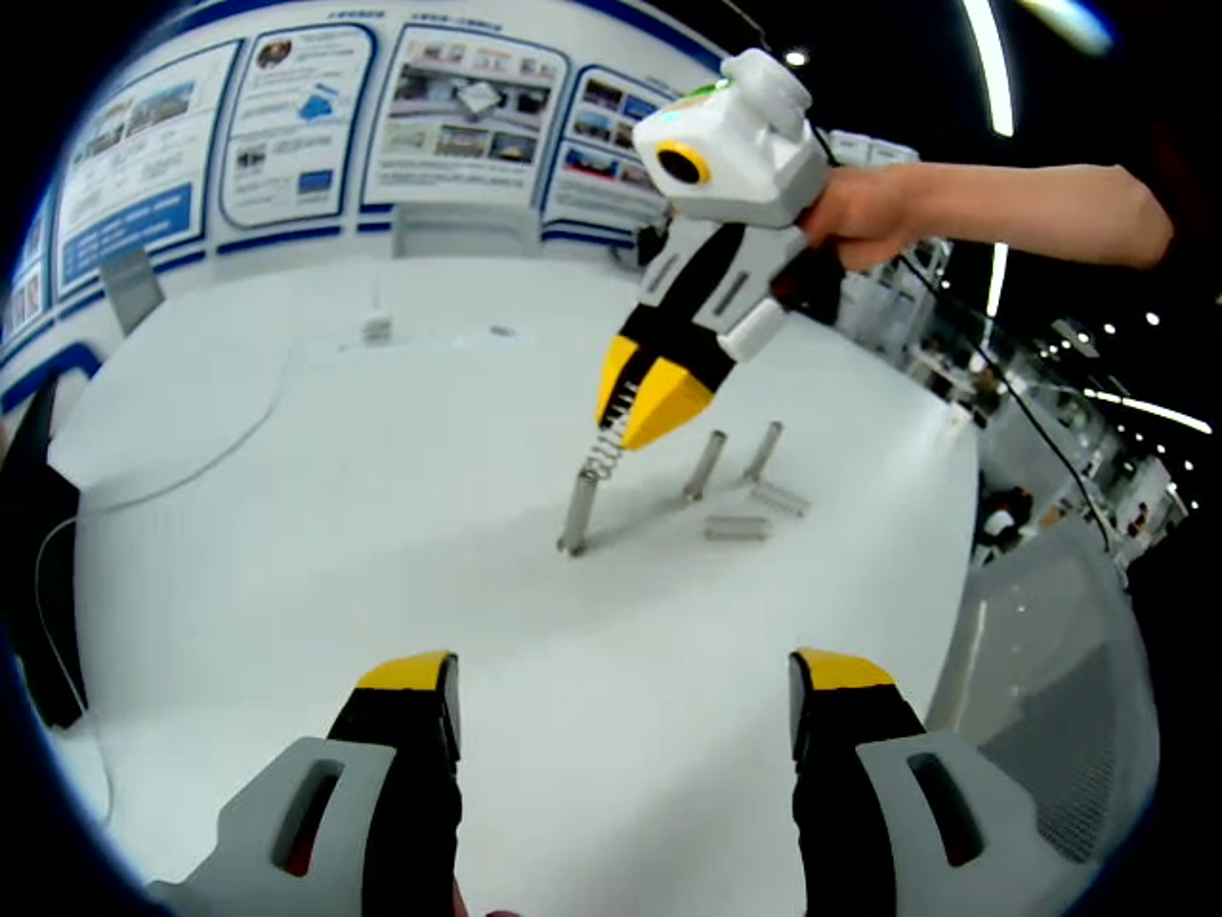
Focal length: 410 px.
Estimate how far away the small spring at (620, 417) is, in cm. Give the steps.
Physical size ~ 5.2 cm
Edge pixels: (595, 477), (635, 384)
Apparent size = sqrt((635 - 595)**2 + (477 - 384)**2) = 101 px
Distance = focal length * physical size / apparent size = 410 * 5.2 / 101 = 21.1 cm
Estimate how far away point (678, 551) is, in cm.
26.1
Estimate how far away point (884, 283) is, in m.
2.208
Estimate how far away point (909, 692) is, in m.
0.191
